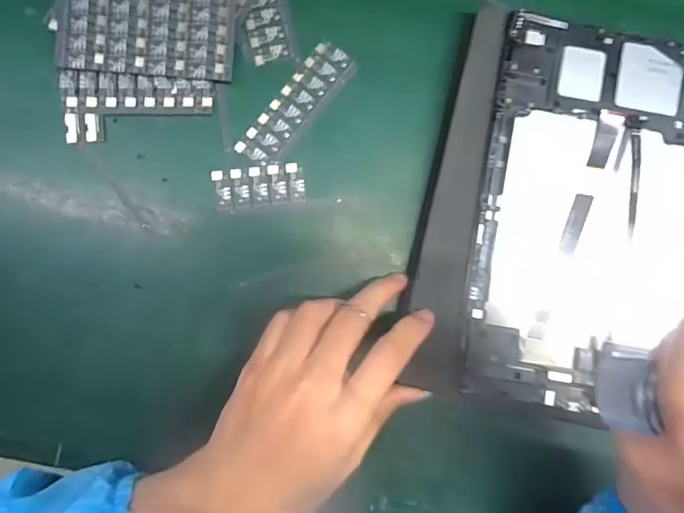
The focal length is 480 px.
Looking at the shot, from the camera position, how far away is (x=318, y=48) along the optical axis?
0.320m

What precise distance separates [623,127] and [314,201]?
0.206 metres

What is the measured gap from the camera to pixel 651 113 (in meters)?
0.309

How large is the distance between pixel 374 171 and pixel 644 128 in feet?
0.582

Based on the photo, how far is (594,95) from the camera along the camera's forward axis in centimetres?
30.9

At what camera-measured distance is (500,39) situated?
304 millimetres

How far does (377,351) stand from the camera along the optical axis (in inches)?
10.28

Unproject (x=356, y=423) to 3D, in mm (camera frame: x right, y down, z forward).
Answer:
(8, 89, 255)

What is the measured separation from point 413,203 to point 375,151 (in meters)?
0.043

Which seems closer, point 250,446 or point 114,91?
point 250,446

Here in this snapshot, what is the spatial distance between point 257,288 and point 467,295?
0.139 metres

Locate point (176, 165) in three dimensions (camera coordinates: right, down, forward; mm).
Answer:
(-110, -61, 315)

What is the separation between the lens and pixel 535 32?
303mm

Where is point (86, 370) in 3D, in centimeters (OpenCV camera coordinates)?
(-16.9, 7.6, 31.5)

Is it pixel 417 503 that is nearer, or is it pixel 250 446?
pixel 250 446

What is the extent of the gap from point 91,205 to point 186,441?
16.5 centimetres

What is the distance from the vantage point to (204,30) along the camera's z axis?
308mm

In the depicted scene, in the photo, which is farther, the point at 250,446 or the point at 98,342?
the point at 98,342

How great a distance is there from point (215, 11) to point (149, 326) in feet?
0.688

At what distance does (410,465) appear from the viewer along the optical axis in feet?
1.046

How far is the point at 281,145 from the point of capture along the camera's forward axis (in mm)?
319
